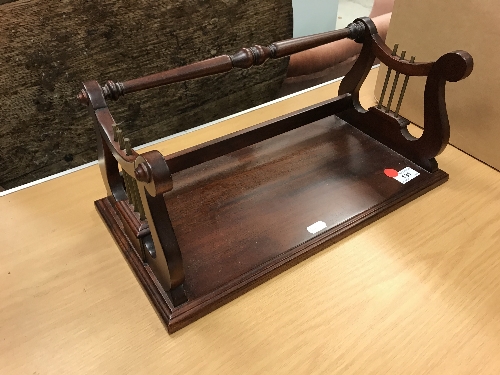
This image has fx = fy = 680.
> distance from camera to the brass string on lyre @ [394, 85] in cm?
87.3 centimeters.
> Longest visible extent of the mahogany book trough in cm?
47.2 centimeters.
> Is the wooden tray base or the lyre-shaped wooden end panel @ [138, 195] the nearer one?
The lyre-shaped wooden end panel.
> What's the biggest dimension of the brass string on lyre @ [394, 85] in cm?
9.0 centimeters.
